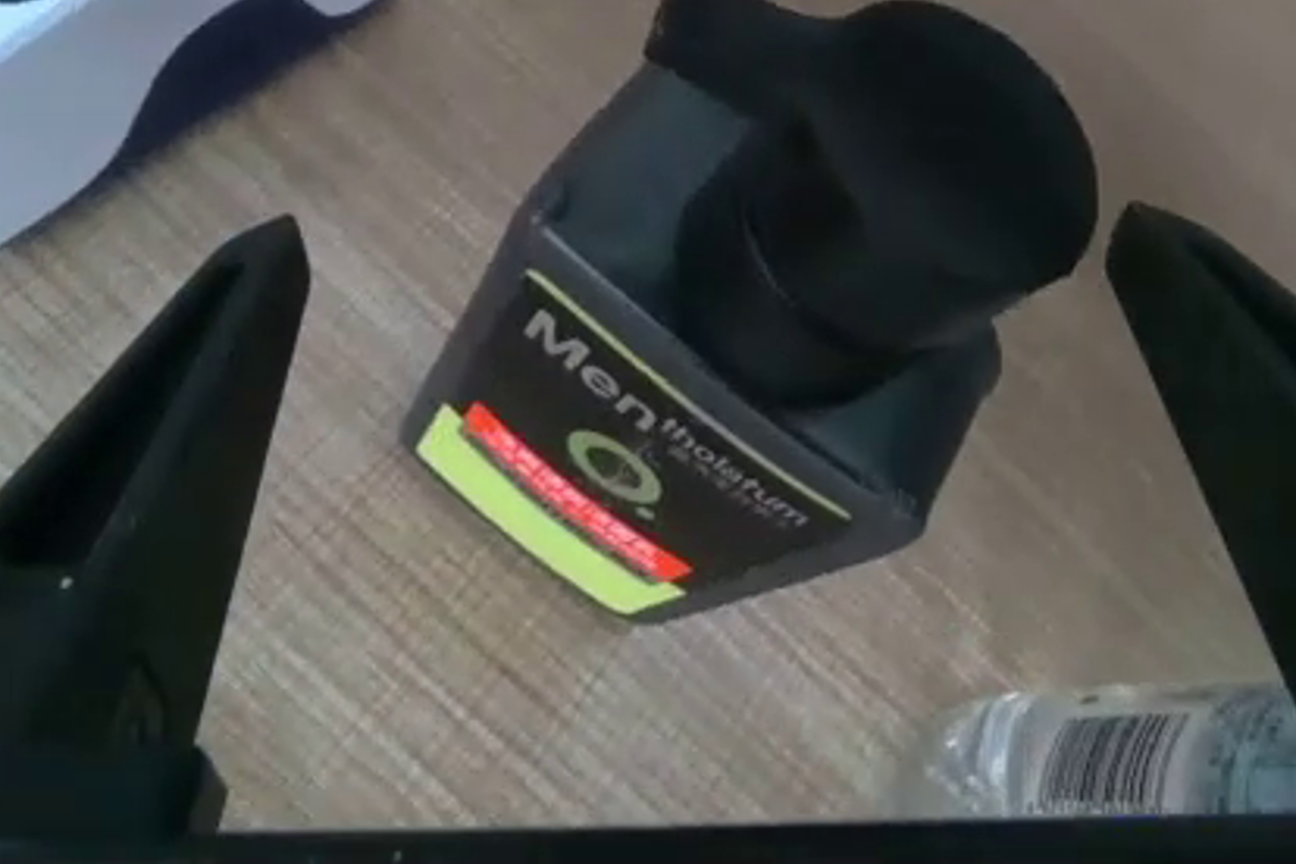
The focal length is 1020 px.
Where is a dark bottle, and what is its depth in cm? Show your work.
Position in the image: (712, 380)
Edges: (547, 172), (973, 418)
Span in the image = √((973 - 547)² + (418 - 172)²) = 492 px
True span ≈ 6.4 cm
Distance = focal length · true span / span in the image = 1020 · 6.4 / 492 = 13.3 cm
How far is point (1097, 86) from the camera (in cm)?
33.8
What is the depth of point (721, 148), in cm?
13.1
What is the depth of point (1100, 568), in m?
0.261
